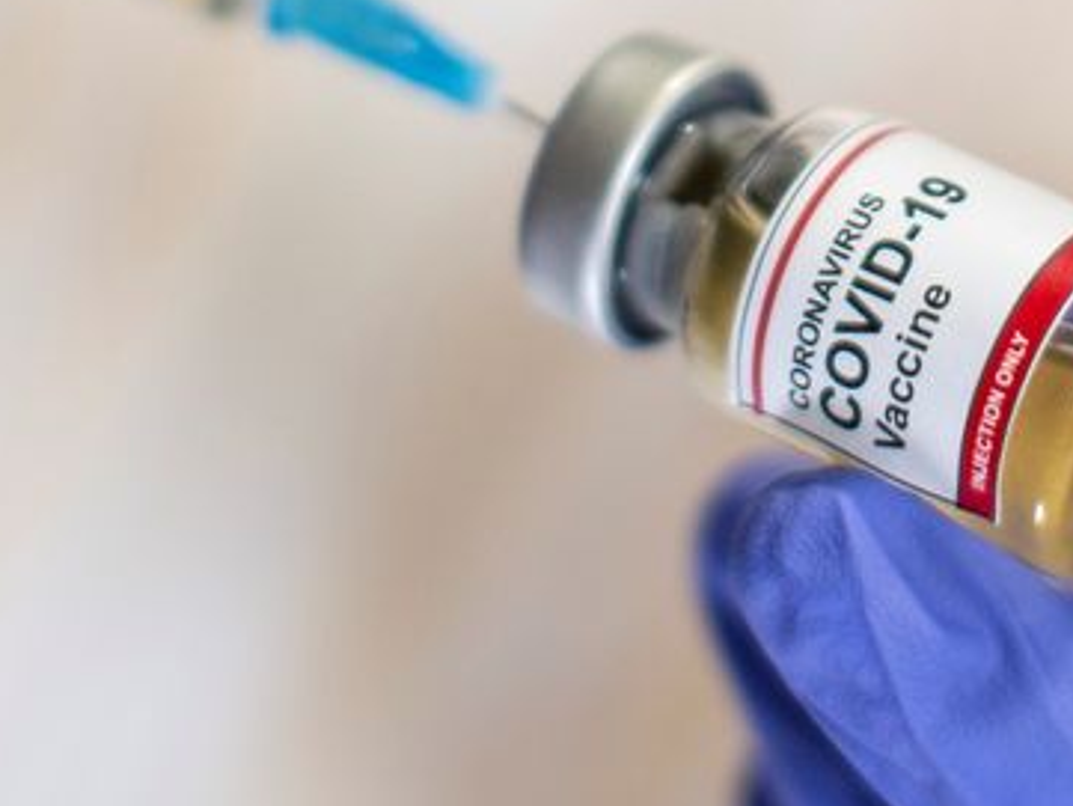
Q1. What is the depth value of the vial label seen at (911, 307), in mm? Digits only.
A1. 116

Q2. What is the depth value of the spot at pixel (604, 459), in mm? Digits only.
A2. 175

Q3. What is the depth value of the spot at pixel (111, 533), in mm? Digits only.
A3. 193

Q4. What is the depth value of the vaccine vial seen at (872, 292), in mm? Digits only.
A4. 117

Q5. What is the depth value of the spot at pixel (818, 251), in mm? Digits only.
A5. 118

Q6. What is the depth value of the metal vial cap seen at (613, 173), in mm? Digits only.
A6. 126

